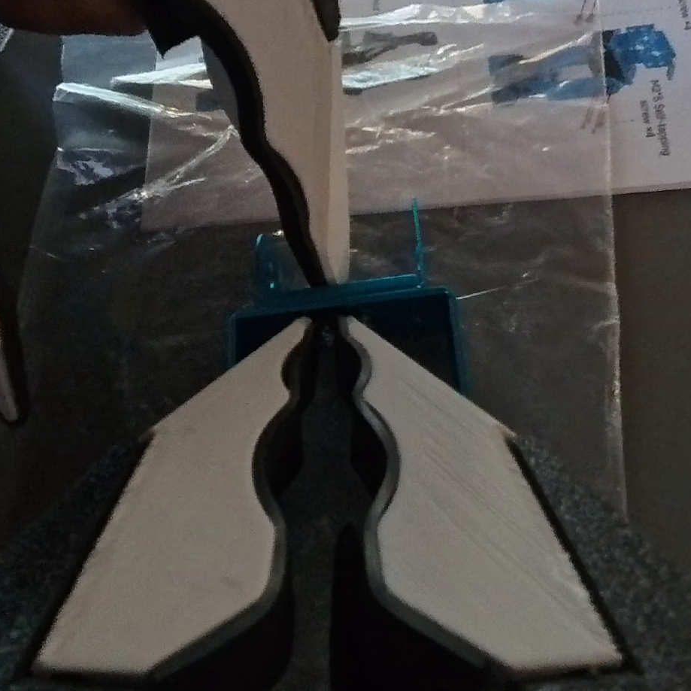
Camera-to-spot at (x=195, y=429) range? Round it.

4in

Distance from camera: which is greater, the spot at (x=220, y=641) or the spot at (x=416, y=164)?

the spot at (x=416, y=164)

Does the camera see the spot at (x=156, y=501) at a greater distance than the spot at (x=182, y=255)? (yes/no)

no

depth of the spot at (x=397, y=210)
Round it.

7in

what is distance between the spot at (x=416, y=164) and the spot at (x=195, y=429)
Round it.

5in

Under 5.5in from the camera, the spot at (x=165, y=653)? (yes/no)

yes

